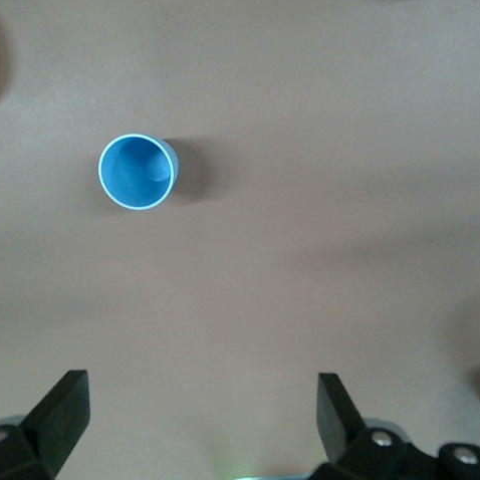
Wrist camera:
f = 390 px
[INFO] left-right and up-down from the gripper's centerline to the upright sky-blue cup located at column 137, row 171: 4.2 inches left / 4.3 inches up.
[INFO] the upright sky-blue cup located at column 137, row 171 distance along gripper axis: 13.7 inches.
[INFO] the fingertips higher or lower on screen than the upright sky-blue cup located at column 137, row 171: Lower.
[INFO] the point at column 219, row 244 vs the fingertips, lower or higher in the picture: Higher.
